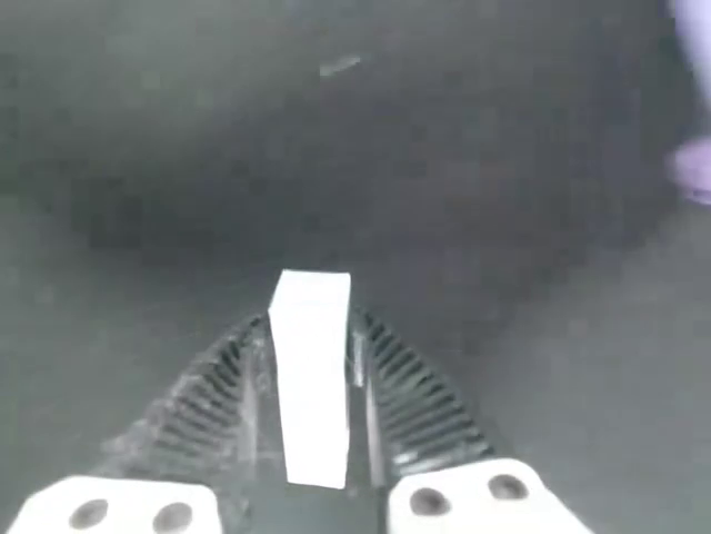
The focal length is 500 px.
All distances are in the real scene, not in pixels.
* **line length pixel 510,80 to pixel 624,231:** 0.09m
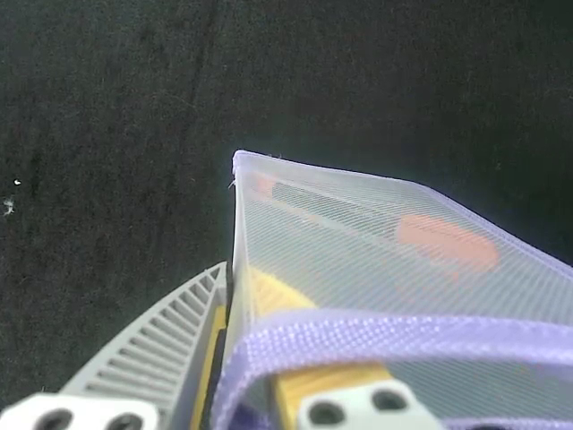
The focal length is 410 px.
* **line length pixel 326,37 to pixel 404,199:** 0.11m
